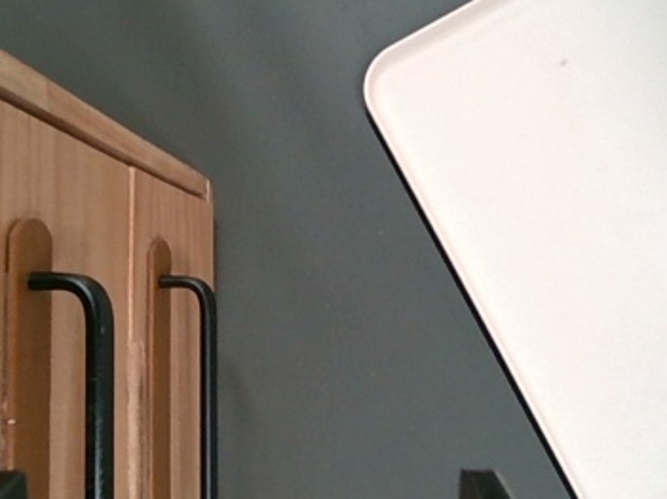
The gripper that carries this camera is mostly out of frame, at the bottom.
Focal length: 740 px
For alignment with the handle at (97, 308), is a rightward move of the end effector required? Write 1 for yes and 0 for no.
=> 0
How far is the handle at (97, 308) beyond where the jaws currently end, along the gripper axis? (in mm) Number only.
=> 121
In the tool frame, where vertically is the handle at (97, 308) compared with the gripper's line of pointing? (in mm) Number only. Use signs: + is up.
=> 9
